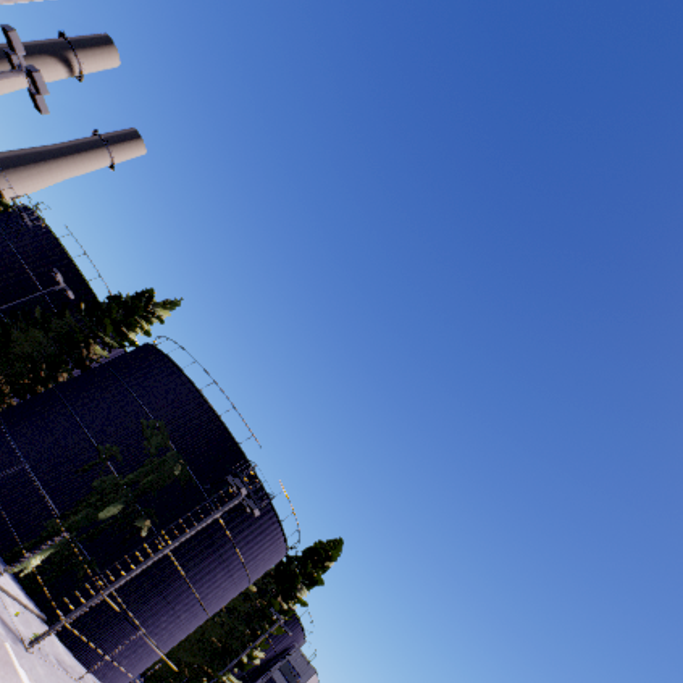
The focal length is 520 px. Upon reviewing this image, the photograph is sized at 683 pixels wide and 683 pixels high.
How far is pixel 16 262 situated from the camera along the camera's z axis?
42.6m

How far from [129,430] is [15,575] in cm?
847

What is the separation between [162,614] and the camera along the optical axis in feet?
97.3

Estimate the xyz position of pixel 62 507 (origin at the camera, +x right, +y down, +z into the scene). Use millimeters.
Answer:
(-14117, 8639, 27811)

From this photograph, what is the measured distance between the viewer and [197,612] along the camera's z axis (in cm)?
3185

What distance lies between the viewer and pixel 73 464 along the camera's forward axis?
29005 mm

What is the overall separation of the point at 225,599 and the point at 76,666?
921cm

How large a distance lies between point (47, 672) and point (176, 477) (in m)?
10.4

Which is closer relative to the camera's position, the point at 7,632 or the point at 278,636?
the point at 7,632

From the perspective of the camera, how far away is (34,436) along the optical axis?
3007 cm

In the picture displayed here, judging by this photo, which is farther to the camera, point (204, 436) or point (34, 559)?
point (204, 436)

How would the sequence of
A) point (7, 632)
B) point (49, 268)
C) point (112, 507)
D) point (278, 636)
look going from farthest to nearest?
point (278, 636), point (49, 268), point (112, 507), point (7, 632)

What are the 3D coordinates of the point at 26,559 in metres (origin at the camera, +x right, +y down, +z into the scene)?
(-13.32, 9.43, 23.28)

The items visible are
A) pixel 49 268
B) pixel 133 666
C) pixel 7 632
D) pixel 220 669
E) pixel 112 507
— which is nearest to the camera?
pixel 7 632

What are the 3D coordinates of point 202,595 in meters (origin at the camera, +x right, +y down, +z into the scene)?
(-8.19, 15.30, 31.24)

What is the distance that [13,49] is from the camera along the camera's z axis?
17841 millimetres

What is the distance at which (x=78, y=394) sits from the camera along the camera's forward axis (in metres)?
32.6

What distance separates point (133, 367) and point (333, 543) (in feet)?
76.2

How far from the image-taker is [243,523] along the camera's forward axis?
1242 inches

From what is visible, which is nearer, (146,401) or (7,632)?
(7,632)

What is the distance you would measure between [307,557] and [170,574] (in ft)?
57.9

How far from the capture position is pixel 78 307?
39.1m

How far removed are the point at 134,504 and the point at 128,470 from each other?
189 centimetres
